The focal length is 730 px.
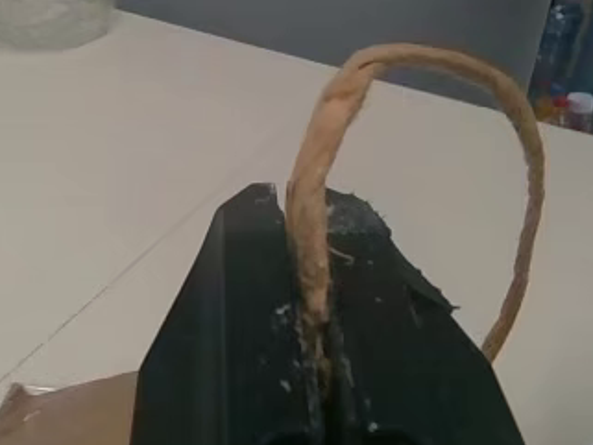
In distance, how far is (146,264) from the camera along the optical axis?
451 millimetres

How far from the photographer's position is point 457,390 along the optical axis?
63 mm

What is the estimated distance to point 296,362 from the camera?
0.063 metres

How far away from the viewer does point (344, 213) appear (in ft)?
0.257

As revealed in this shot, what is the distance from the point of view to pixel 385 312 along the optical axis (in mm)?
67

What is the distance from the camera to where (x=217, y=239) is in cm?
7.6

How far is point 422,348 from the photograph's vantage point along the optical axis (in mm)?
65

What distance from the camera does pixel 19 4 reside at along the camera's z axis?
72.4 centimetres

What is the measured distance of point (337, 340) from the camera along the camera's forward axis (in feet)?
0.211
